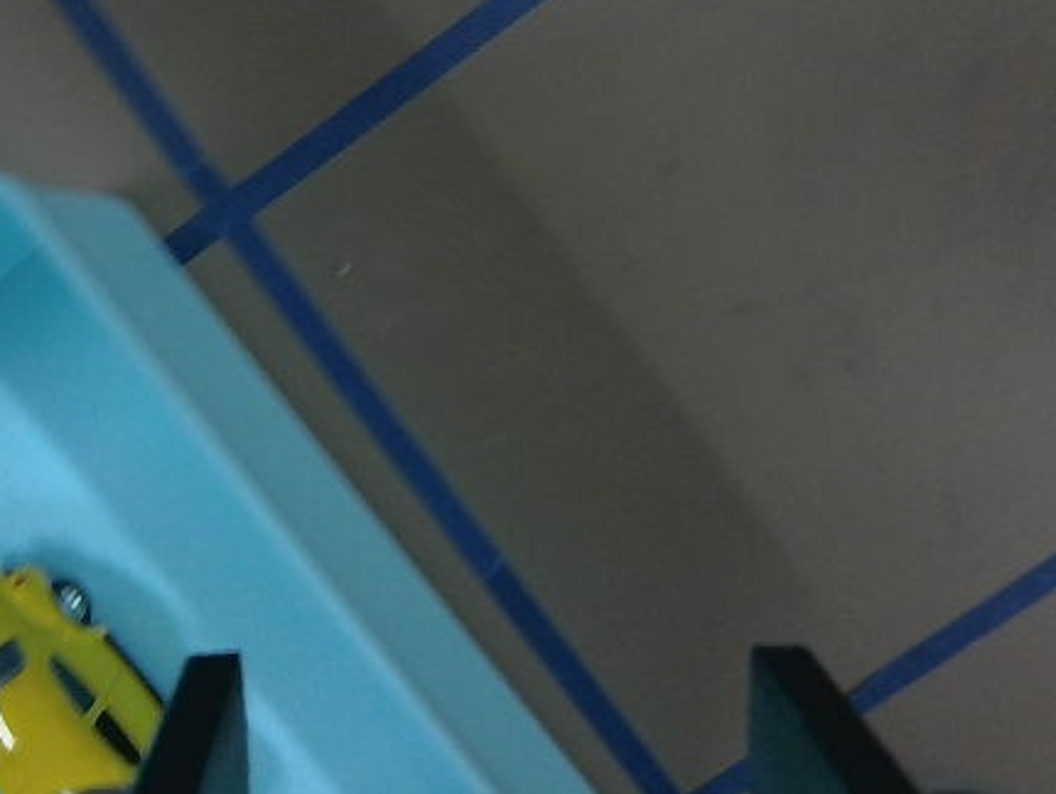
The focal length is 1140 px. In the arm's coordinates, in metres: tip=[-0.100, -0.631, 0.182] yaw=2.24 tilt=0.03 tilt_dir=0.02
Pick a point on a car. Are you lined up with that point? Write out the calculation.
Car: at (52, 706)
Spot straight below the gripper: (464, 407)
Error right in the image ≈ -0.118 m
Error up in the image ≈ -0.075 m
Image right, in the arm's axes = (cos(yaw), sin(yaw)) = (cos(2.24), sin(2.24)) = (-0.620, 0.784)
Image up, in the arm's axes = (-sin(yaw), cos(yaw)) = (-0.784, -0.620)
Move = error right × image right + error up × image up = -0.118 × (-0.620, 0.784) + (-0.075) × (-0.784, -0.620) = (0.132, -0.046) m
Goal = tip + move = (-0.100, -0.631) + (0.132, -0.046) = (0.032, -0.677) m
Distance to move = √(0.132² + (-0.046)²) = 0.140 m
Lined up (within 0.02 m)? 0.140 ≥ 0.02, so no
